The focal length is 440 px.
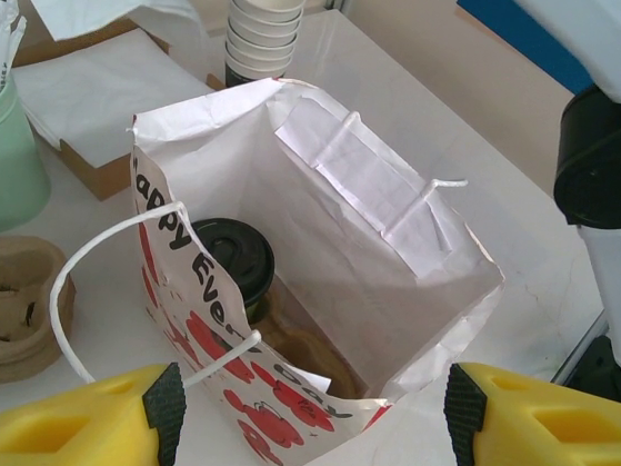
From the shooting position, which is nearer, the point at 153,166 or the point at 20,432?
the point at 20,432

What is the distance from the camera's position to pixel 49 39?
1.876 feet

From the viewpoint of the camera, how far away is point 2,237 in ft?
1.18

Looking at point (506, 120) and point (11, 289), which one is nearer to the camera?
point (11, 289)

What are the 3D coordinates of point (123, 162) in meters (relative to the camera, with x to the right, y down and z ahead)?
(-0.209, -0.078, 0.483)

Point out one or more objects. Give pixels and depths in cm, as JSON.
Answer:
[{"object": "takeout coffee", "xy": [233, 258], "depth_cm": 35.6}]

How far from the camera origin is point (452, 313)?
28.3 centimetres

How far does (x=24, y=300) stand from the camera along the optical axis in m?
0.37

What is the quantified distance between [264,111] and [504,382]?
26.7cm

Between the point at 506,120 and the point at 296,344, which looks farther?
the point at 506,120

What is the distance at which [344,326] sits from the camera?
1.296ft

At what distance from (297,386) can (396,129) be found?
1.857 feet

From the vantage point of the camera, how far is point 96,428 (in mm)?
66

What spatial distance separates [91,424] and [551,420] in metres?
0.07

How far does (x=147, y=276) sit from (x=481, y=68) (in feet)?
2.21

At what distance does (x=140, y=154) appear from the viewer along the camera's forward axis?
228 millimetres

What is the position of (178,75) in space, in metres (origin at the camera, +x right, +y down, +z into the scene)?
(-0.180, -0.214, 0.584)

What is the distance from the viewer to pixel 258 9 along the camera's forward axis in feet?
1.53
